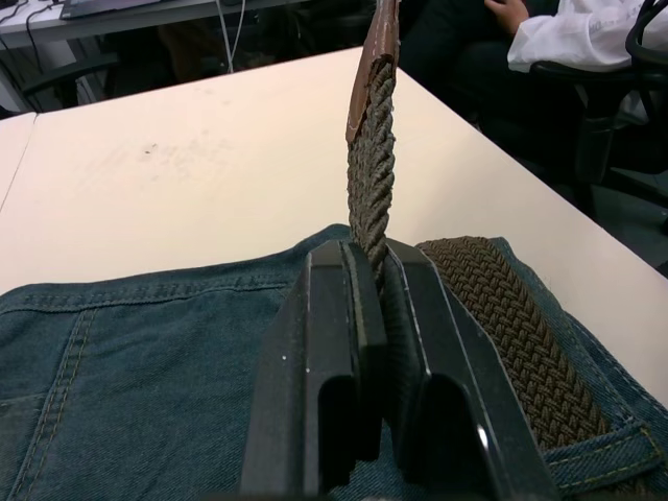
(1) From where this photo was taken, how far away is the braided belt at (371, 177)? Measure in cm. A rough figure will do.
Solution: 9 cm
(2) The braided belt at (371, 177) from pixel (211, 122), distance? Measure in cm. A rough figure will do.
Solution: 40 cm
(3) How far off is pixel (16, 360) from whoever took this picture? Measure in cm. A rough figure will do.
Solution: 22 cm
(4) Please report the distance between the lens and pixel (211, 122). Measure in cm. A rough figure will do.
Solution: 44 cm
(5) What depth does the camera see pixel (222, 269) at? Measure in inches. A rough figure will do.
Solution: 10 in
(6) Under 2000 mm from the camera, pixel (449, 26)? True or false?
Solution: true
